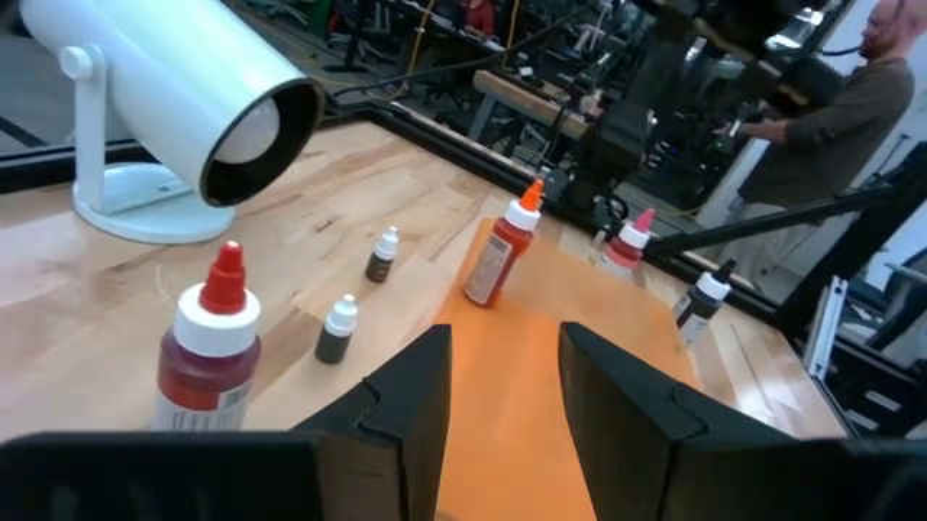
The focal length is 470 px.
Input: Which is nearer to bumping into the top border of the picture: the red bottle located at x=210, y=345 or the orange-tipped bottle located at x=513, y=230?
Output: the orange-tipped bottle
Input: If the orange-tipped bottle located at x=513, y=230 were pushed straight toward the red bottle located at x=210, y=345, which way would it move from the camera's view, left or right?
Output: left
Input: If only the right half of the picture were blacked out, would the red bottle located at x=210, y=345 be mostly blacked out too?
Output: no
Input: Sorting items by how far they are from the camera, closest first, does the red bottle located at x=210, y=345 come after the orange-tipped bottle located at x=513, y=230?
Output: no
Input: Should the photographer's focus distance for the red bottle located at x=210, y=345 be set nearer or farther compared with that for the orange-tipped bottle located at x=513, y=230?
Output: nearer
